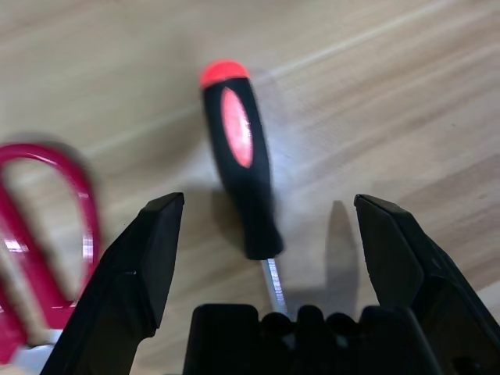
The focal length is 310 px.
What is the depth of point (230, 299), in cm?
14.2
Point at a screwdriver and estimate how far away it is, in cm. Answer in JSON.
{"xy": [241, 160], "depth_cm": 13.0}
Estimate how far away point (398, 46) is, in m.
0.149
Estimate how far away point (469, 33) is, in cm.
14.9
